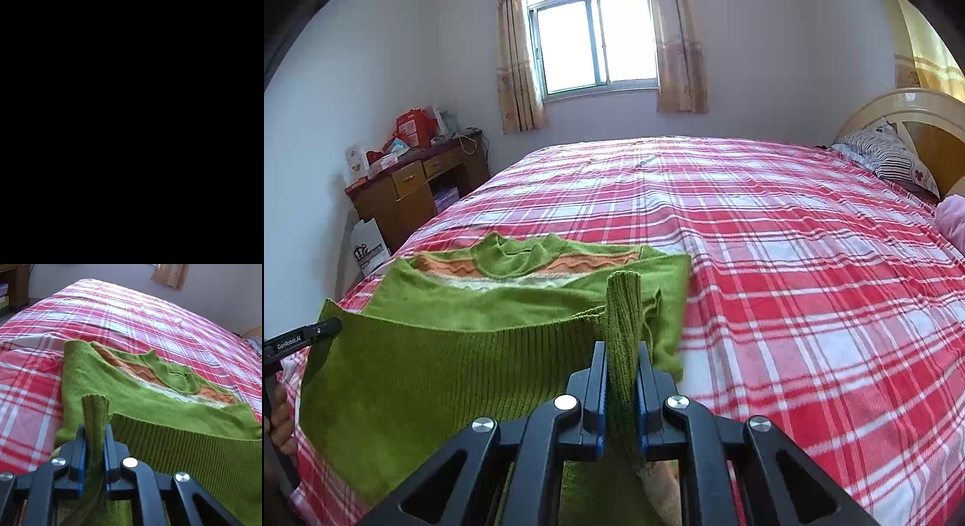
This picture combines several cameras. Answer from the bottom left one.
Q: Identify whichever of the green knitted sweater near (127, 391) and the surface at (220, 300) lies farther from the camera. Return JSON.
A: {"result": "surface at (220, 300)"}
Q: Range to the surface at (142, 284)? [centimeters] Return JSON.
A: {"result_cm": 178}
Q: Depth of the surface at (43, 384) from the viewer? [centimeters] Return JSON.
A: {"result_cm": 20}
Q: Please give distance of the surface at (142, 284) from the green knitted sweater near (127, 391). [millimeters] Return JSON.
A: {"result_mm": 2056}
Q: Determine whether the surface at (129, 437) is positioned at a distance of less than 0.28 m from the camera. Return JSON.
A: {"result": true}
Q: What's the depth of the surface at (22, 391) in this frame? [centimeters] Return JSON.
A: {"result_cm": 18}
